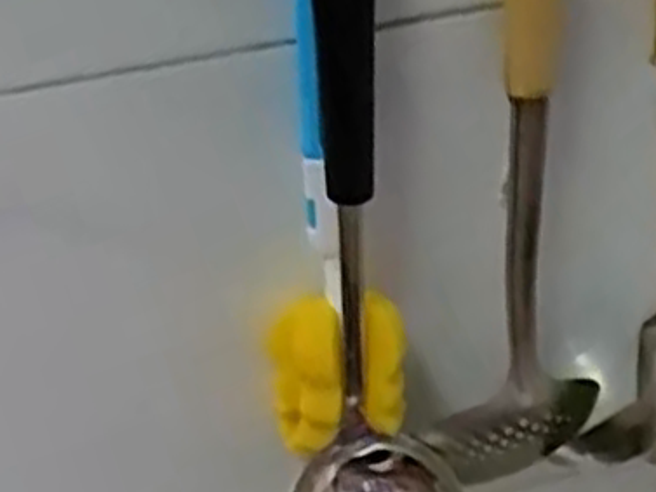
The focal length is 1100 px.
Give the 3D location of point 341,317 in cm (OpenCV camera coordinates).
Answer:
(0.6, 3.1, 48.4)

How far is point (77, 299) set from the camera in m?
0.470

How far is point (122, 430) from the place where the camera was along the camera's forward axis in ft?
1.716

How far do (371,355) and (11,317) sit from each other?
159mm

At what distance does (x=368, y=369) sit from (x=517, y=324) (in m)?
0.074

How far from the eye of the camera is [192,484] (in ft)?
1.836

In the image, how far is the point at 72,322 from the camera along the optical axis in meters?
0.478

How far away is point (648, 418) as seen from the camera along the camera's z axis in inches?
21.34

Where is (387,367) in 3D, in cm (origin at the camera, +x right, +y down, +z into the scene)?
(2.6, 5.4, 48.9)

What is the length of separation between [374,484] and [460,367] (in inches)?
4.61

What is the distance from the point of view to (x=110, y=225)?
0.451m

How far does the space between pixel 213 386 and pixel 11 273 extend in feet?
0.389

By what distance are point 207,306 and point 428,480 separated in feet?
0.420

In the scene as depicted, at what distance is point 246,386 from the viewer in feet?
1.729

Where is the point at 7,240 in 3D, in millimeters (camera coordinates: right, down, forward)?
(-131, -2, 438)

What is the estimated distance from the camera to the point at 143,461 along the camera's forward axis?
540 millimetres

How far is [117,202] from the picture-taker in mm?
445

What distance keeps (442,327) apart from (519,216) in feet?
0.407
